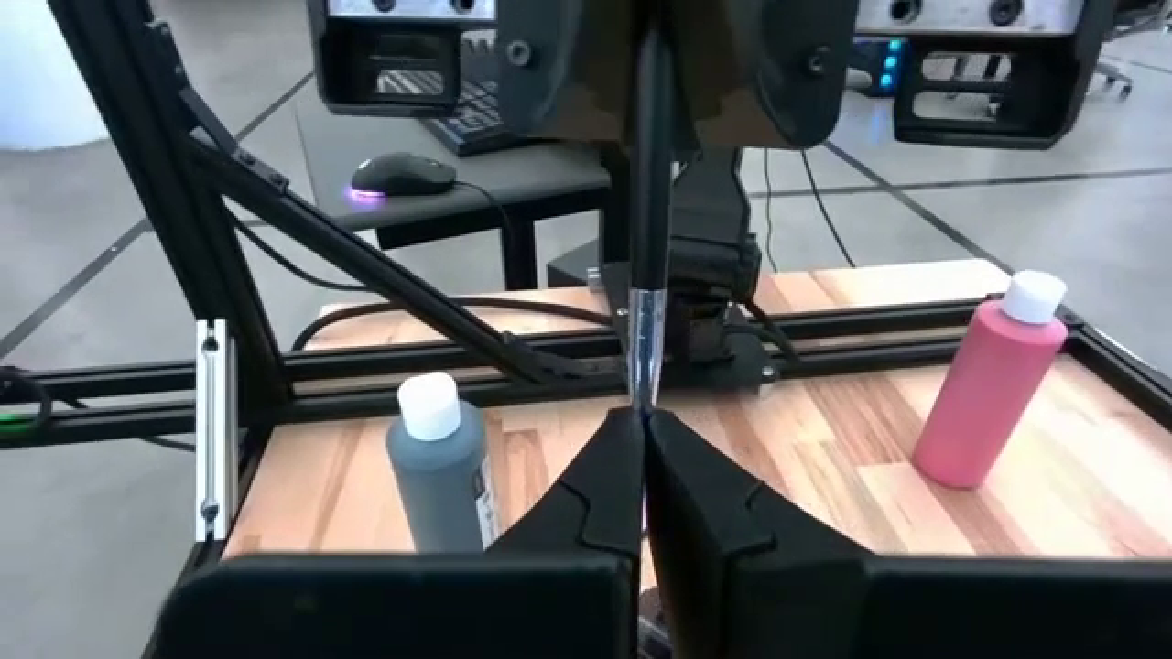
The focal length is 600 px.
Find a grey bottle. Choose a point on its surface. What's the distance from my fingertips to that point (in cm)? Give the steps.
Where the fingertips would meet: pixel (643, 433), depth ≈ 10.9 cm
Grey bottle: pixel (436, 440), depth ≈ 28.1 cm
Ahead = object depth - fingertip depth = 28.1 - 10.9 = 17.2 cm
Right of the fingertips ≈ -8.1 cm
Down from the fingertips ≈ 3.3 cm
Distance = sqrt(ahead^2 + right^2 + down^2) = sqrt(17.2^2 + (-8.1)^2 + 3.3^2) = 19.3 cm
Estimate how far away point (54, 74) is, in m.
3.129
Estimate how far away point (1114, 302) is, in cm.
212.8
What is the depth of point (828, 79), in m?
0.121
